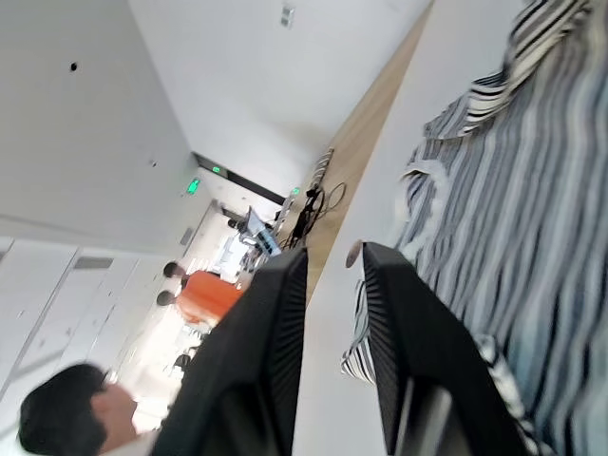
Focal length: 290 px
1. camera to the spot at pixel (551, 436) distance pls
About 13.0 cm.
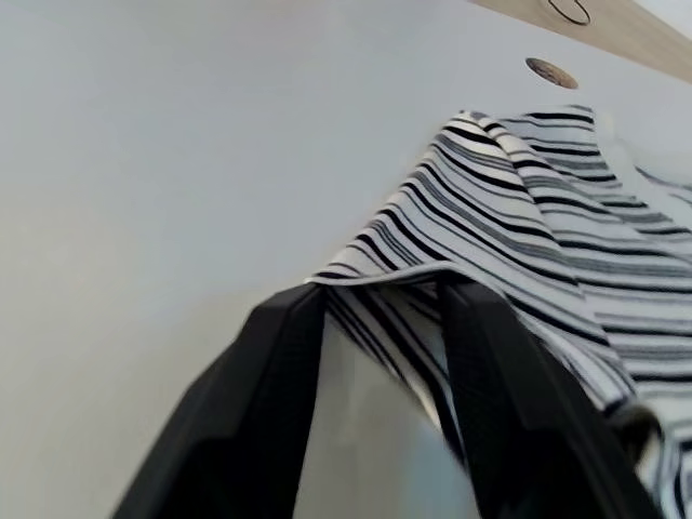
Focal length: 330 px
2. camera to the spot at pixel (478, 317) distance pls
About 6.9 cm.
